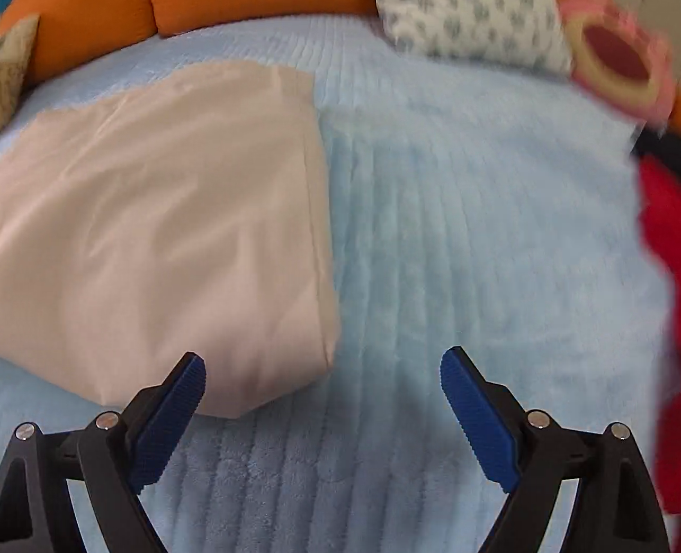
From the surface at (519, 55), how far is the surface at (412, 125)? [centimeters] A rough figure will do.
Close to 39 cm.
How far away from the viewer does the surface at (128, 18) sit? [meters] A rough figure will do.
I'd estimate 0.51 m.
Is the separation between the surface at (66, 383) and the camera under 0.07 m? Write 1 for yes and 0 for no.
0
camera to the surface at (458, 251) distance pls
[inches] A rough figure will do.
I'd say 9 in.
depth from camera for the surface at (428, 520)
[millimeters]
The camera is 133 mm from the surface at (428, 520).
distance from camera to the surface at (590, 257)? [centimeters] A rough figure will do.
It's 22 cm away.
